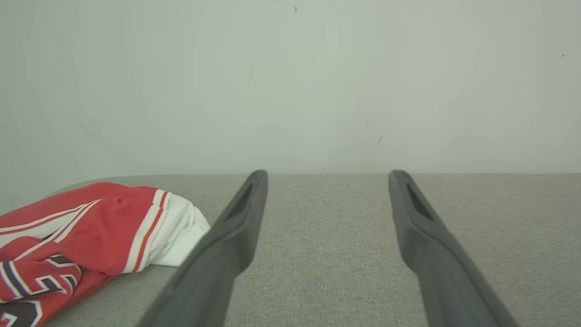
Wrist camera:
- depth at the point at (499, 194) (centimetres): 39.6
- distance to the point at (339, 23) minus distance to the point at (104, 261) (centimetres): 26.1
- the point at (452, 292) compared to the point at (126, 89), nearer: point at (452, 292)
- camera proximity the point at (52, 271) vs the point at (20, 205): point at (52, 271)
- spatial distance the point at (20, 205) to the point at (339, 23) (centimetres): 75.2
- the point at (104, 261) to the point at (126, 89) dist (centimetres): 41.0
